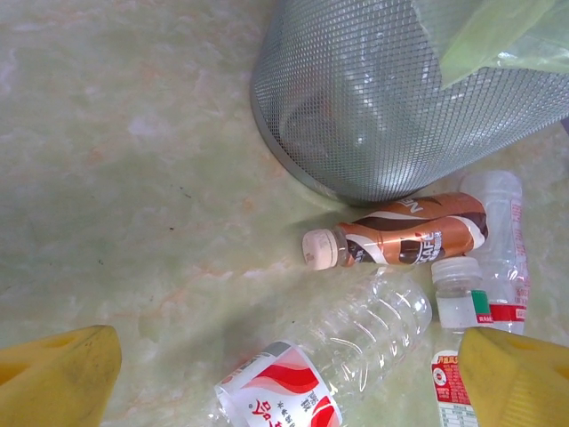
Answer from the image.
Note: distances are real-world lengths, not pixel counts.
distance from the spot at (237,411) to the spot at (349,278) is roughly 15.2 centimeters
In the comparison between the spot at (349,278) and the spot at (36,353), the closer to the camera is the spot at (36,353).
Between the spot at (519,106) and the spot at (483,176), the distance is 18.1 centimeters.
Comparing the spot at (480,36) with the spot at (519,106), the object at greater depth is the spot at (519,106).
